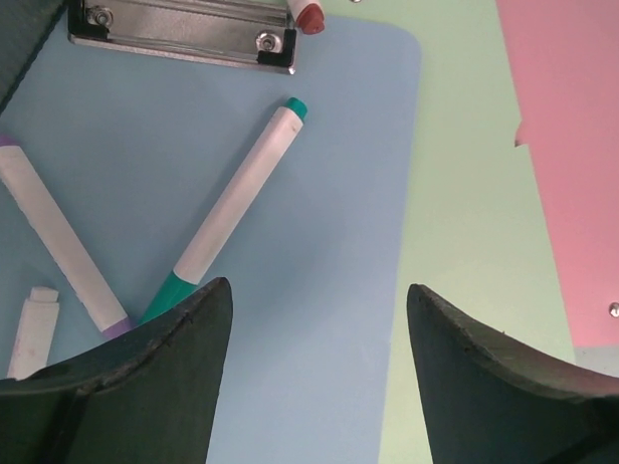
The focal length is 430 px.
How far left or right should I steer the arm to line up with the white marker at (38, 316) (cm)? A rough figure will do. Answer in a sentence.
Measured left/right from the fingertips, the white marker at (38, 316) sits 11 cm to the left.

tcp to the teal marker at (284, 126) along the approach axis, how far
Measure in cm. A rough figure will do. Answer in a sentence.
Along the gripper's pointing direction, the teal marker at (284, 126) lies ahead of the fingertips by 8 cm.

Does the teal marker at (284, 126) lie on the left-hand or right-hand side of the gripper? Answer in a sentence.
From the hand's current position, the teal marker at (284, 126) is to the left.

